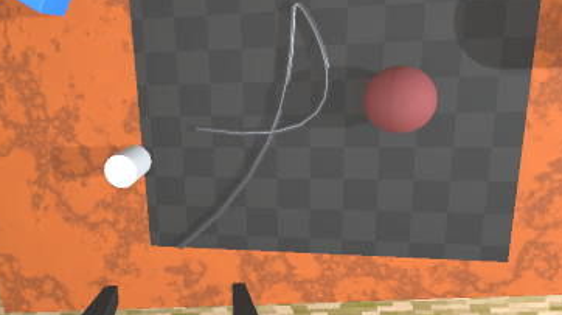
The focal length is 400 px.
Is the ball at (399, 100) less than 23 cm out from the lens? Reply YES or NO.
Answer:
NO
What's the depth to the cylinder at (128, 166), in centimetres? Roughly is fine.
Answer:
36
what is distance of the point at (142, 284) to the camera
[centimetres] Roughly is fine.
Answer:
44
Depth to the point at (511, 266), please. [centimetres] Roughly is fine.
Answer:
42
